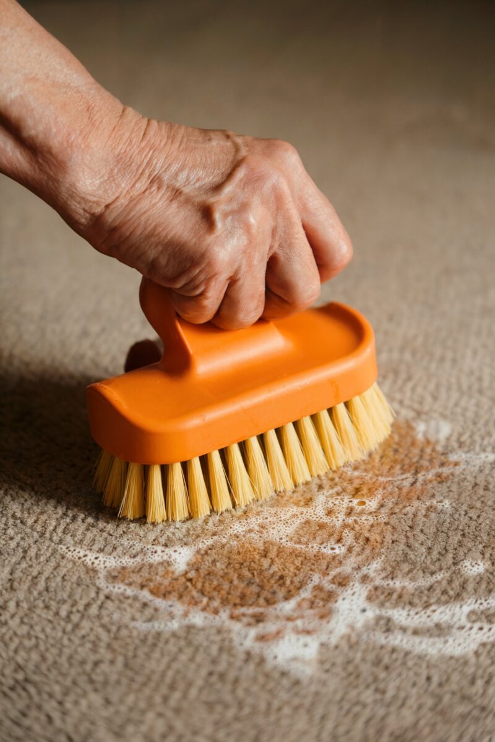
Operator: Estimate the true distance between the bristle row located at <245, 464> and the scrub brush located at <236, 412>.
(a) 4 centimeters
(b) 2 centimeters
(c) 8 centimeters
Robot: a
Operator: Determine the distance from the point at <236, 630> to the point at <145, 507>.
(a) 8 centimeters
(b) 17 centimeters
Robot: a
Operator: What depth would a depth sensor at the camera report for the scrub brush located at <236, 412>?
(a) 117 centimeters
(b) 56 centimeters
Robot: b
Operator: From where this photo was taken, how far away is the bristle row?
(a) 110 centimeters
(b) 59 centimeters
Robot: b
Operator: Distance, the point at <387, 321> to the point at <221, 465>?
(a) 4 centimeters
(b) 7 centimeters
(c) 12 centimeters
(d) 20 centimeters
Robot: d
Operator: When you look at this picture and think about how far things are from the camera, which would you say is nearer, the point at <236, 630> or the point at <387, 321>?
(a) the point at <387, 321>
(b) the point at <236, 630>
Robot: b
